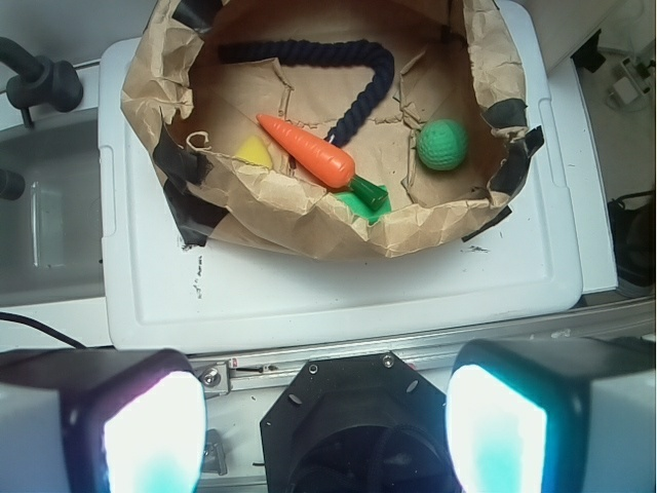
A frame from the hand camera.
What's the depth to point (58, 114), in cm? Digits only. 31.8
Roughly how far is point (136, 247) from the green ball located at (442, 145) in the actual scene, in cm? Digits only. 27.4
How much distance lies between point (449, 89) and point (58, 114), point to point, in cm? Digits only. 37.8
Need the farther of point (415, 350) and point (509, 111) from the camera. point (415, 350)
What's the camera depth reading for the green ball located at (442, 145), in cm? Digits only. 26.1
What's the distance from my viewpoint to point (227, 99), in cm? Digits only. 30.2
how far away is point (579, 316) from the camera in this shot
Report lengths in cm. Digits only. 28.4
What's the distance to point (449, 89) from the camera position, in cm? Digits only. 29.3
